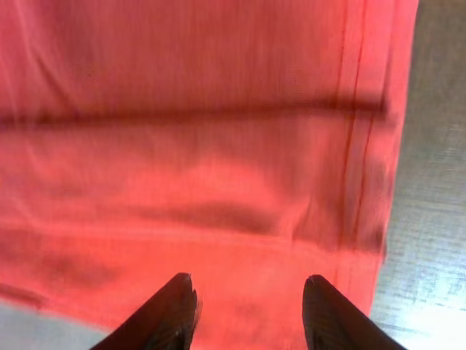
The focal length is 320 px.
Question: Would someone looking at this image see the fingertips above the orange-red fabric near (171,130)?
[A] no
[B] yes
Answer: [A]

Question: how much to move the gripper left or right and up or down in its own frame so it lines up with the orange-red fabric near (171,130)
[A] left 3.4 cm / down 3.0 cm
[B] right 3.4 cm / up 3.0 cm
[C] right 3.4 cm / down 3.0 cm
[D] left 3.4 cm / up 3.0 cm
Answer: [D]

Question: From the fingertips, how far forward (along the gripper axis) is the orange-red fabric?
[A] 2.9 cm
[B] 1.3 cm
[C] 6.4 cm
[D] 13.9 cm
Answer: [C]

